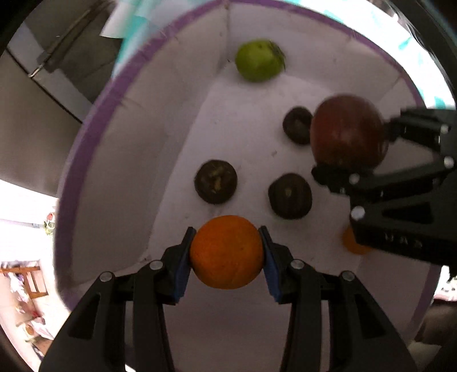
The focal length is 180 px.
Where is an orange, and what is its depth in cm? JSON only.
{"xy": [226, 248], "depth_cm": 8.9}
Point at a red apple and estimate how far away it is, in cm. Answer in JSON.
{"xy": [348, 137], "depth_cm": 9.4}
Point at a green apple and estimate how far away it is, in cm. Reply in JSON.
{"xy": [259, 59], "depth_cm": 16.2}
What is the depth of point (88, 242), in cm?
8.7
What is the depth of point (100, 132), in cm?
7.7
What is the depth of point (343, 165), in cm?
10.1
